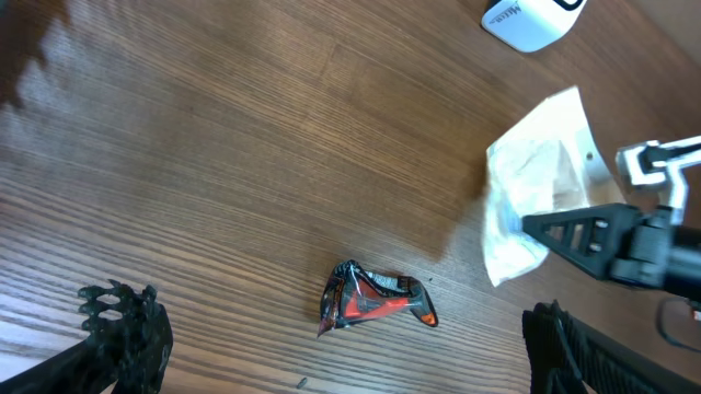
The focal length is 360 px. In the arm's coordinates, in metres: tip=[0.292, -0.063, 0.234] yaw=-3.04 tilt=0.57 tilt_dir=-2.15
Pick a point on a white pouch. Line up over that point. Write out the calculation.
White pouch: pixel (551, 178)
Spot straight below the gripper: (249, 226)
Gap right in the picture ≈ 0.280 m
Gap up in the picture ≈ 0.048 m
Picture right, in the arm's axes = (cos(yaw), sin(yaw)) = (cos(-3.04), sin(-3.04)) = (-0.995, -0.101)
Picture up, in the arm's axes = (-sin(yaw), cos(yaw)) = (0.101, -0.995)
Move = gap right × picture right + gap up × picture up = 0.280 × (-0.995, -0.101) + 0.048 × (0.101, -0.995) = (-0.274, -0.076) m
Goal = tip + move = (0.292, -0.063) + (-0.274, -0.076) = (0.018, -0.139) m
Distance to move = √((-0.274)² + (-0.076)²) = 0.284 m
Lined up already (within 0.02 m)? 0.284 ≥ 0.02, so no
